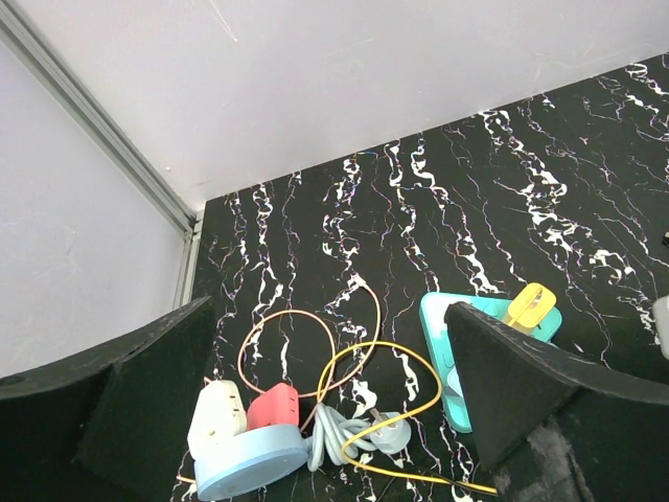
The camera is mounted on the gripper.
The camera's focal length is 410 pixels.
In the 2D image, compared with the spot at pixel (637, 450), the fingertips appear higher.
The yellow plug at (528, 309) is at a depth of 35.4 centimeters.
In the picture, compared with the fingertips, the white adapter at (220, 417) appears lower.
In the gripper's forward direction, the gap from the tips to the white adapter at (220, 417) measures 4.0 centimeters.
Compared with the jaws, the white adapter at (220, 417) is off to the left.
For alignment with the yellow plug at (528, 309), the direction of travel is right.
